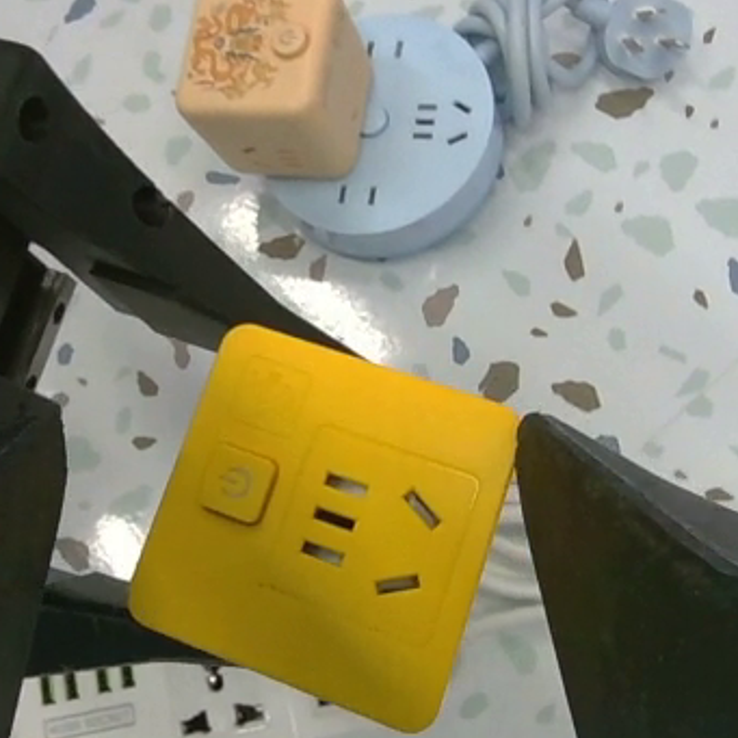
Q1. Suppose the yellow cube at (319, 542) were placed in the light blue round socket's spot. Would it appear smaller in the camera image than it does now?
A1. yes

Q2. Using a depth slice that isolates whichever of the yellow cube at (319, 542) and the light blue round socket is nearer, would the slice contain the light blue round socket?
A2. no

